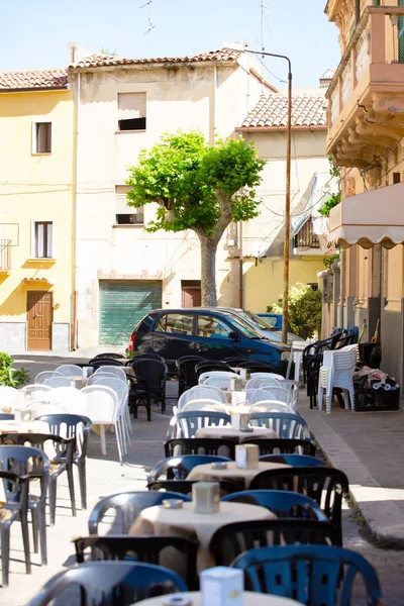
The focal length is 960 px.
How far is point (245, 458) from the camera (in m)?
7.041
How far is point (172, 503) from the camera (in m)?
5.648
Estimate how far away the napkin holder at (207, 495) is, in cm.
554.3
